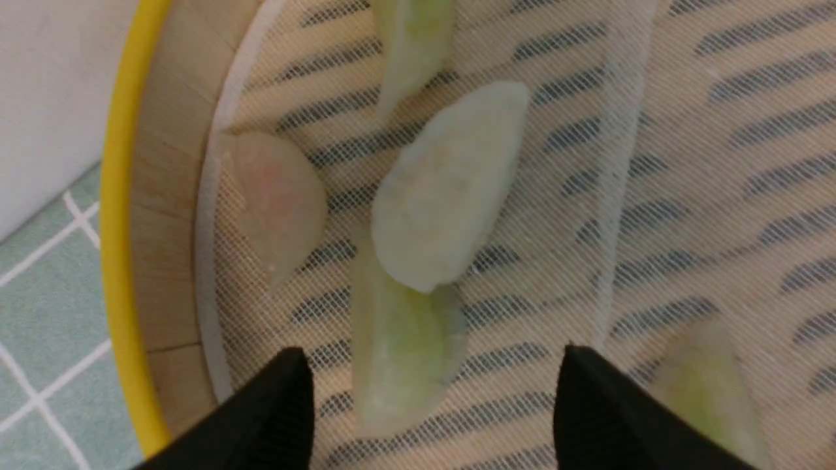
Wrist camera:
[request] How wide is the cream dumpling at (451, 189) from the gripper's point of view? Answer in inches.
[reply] ~1.2 in.
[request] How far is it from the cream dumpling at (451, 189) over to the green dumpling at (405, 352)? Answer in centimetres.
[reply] ~4.5 cm.
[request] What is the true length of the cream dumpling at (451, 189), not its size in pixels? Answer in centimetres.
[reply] ~6.3 cm.
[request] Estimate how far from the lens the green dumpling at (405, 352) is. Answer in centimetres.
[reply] ~15.6 cm.
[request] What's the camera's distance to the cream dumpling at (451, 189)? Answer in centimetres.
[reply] ~15.3 cm.
